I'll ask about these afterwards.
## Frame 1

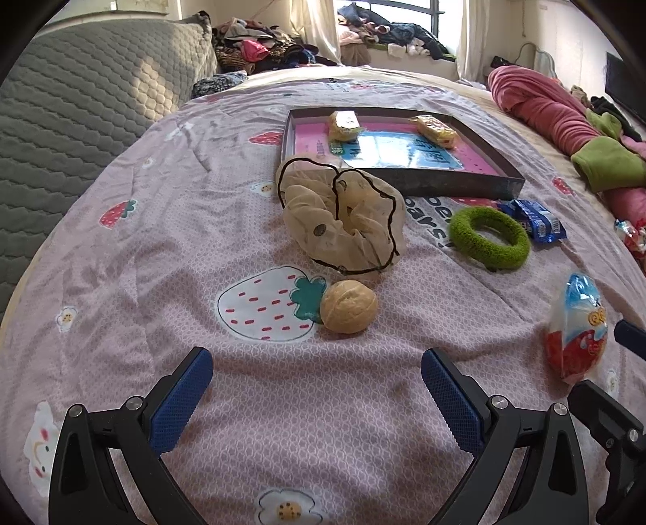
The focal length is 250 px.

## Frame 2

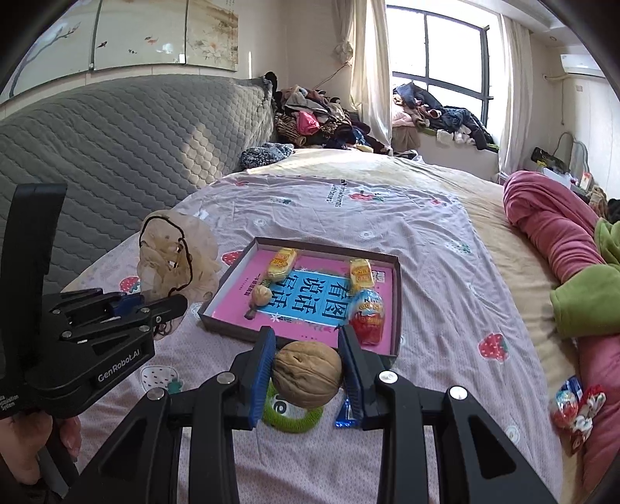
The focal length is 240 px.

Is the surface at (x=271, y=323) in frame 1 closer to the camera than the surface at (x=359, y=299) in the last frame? yep
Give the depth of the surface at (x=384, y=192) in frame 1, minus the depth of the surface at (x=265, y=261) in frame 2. -31.5 centimetres
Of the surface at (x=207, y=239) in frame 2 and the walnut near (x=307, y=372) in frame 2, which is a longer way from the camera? the surface at (x=207, y=239) in frame 2
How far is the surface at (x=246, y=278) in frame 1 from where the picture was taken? 17.4 centimetres
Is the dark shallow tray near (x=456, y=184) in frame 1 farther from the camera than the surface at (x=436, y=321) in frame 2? nope
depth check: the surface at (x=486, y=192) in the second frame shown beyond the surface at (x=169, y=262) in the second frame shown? yep
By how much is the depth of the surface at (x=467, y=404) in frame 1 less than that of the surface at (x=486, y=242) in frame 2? 47.8 centimetres
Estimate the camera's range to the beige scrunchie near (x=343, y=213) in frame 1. 18.2 centimetres
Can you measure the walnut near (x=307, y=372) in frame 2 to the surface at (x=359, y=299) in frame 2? 25.1 centimetres
